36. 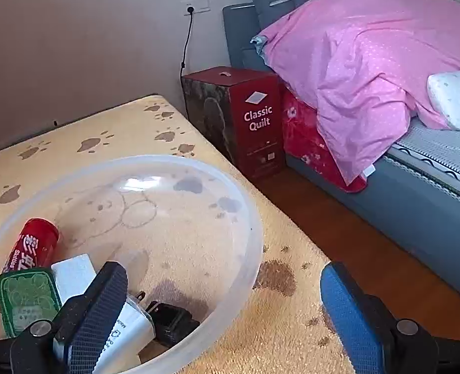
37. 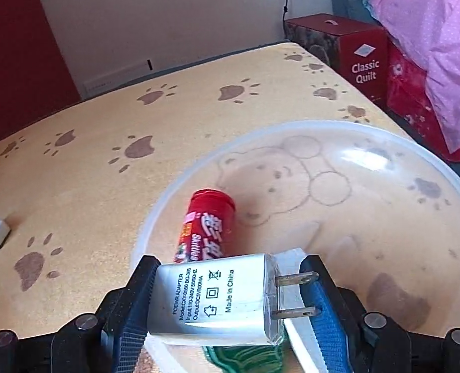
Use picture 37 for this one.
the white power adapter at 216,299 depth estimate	0.09 metres
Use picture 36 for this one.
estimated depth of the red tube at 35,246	0.20 metres
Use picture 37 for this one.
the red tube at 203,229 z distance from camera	0.19 metres
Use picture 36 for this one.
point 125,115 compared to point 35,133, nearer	Point 125,115
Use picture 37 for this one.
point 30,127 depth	0.50 metres
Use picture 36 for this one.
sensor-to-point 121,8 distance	1.38 metres
